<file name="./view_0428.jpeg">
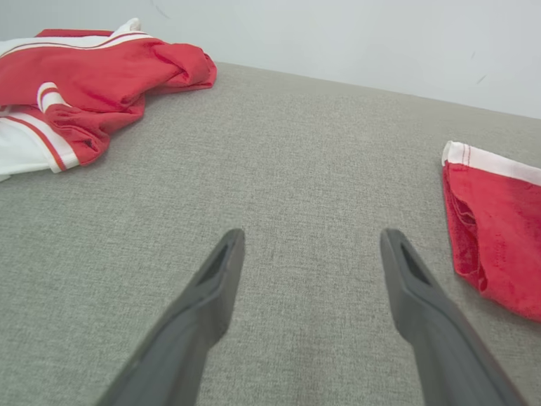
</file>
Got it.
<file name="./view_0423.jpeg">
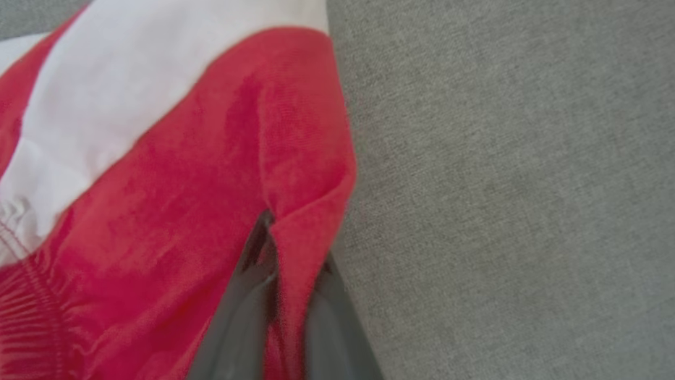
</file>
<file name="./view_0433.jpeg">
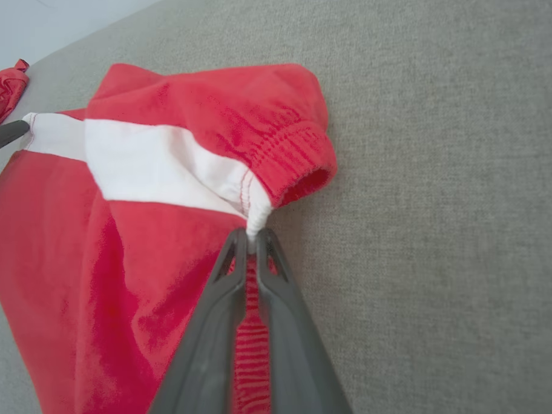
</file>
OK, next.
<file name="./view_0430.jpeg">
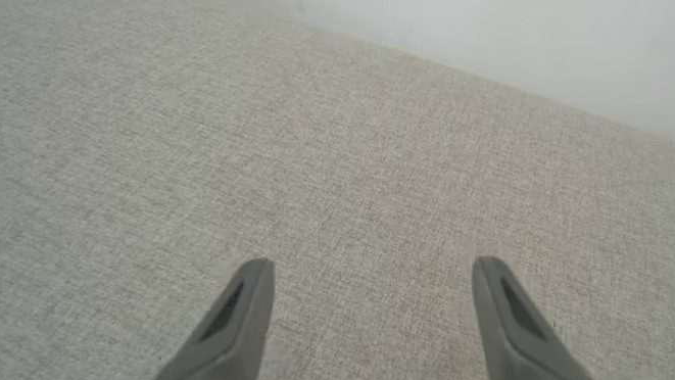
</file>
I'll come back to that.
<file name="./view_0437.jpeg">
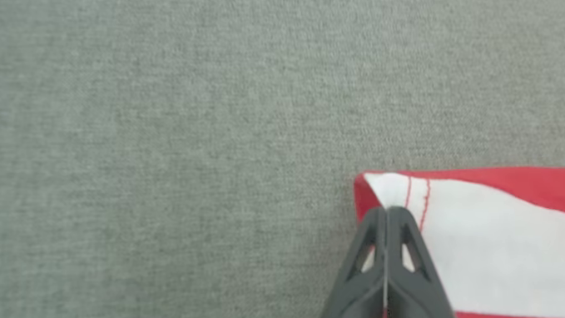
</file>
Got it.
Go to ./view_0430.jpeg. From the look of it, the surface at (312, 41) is 28.1 cm from the camera.
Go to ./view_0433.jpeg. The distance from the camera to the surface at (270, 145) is 10.9 cm.
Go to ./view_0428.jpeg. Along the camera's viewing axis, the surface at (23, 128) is 26.0 cm out.
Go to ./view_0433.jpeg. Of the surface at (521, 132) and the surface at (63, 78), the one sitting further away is the surface at (63, 78).
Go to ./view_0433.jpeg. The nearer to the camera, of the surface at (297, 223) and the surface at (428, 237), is the surface at (428, 237).
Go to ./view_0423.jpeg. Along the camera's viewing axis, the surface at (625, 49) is 13.0 cm out.
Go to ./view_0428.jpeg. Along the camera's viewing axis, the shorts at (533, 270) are 19.5 cm out.
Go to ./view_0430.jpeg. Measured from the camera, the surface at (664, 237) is 19.5 cm away.
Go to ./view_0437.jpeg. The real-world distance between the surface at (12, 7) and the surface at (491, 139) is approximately 16.8 cm.
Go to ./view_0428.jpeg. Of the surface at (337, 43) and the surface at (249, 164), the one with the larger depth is the surface at (337, 43).
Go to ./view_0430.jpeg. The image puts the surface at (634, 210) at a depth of 20.6 cm.
